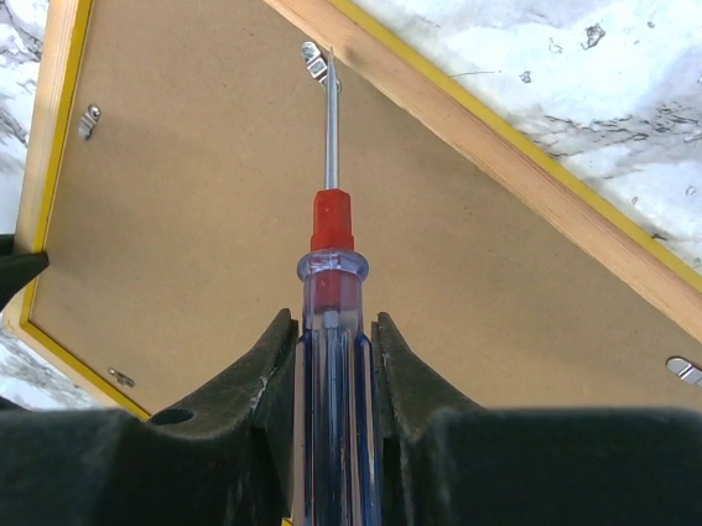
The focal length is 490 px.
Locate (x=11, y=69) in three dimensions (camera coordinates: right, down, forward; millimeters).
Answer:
(-191, -109, 274)

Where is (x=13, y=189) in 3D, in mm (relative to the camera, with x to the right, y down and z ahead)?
(-224, -48, 323)

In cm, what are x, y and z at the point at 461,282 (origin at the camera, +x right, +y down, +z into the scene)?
(5.1, 0.9, 22.3)

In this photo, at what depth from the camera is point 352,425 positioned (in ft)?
0.377

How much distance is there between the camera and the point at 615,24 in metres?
0.162

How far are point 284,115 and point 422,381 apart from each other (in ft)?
0.528

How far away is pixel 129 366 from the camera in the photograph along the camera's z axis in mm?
351

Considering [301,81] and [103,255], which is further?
[103,255]

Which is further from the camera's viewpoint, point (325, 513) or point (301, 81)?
point (301, 81)

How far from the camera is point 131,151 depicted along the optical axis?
0.257 meters

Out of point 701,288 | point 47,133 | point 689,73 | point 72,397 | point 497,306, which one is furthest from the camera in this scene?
point 72,397

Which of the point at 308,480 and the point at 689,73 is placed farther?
the point at 689,73

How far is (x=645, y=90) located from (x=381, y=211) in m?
0.112

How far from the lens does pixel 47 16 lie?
0.759ft

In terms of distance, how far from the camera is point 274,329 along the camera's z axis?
0.121 meters

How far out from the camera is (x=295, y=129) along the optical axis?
0.217 meters

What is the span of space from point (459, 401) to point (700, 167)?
15.5 centimetres

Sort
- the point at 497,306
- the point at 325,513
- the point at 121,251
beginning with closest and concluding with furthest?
the point at 325,513, the point at 497,306, the point at 121,251

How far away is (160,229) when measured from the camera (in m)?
0.275

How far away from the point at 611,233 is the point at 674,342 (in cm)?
5.8

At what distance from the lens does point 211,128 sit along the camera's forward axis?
0.764ft

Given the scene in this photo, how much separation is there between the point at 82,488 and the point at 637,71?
0.645 ft

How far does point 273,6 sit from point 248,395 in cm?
16.0
